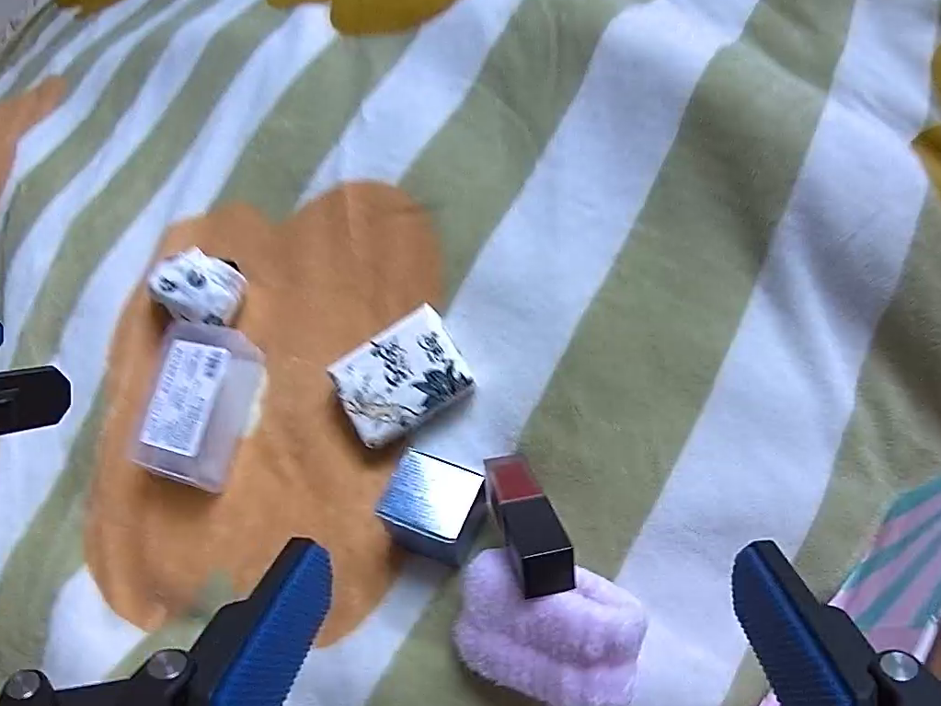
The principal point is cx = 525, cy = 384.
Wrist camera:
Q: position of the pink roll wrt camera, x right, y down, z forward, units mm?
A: (9, 92, 198)
